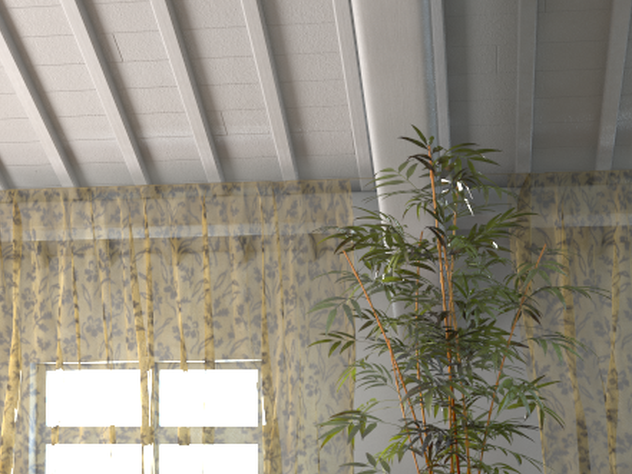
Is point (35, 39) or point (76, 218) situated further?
point (76, 218)

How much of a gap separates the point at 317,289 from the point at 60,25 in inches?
324

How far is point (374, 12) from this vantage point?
5286 mm

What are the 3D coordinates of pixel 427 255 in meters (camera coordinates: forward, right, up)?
(5.51, 0.48, -0.08)

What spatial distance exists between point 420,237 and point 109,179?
2.13 m

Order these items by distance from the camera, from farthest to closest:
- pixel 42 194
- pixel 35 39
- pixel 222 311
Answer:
pixel 42 194 > pixel 222 311 > pixel 35 39

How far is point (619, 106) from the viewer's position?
6575 millimetres

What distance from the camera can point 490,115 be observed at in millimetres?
6682

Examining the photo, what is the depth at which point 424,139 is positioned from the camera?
540cm

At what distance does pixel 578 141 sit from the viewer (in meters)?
6.82

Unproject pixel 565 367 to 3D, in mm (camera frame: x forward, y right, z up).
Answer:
(12645, 2489, -1303)

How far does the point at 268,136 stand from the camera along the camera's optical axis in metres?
6.93

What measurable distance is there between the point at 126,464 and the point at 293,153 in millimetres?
8809

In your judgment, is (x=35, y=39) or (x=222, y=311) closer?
(x=35, y=39)

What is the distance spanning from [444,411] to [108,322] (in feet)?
32.0

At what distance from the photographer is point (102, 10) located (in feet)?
20.3

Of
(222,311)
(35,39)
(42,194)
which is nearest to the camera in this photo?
(35,39)

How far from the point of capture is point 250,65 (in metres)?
6.46

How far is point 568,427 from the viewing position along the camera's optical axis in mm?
12444

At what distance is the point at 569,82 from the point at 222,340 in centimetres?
874

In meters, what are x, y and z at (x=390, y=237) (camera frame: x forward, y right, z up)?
(5.93, 0.35, 0.00)

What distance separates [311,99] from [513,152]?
116 centimetres
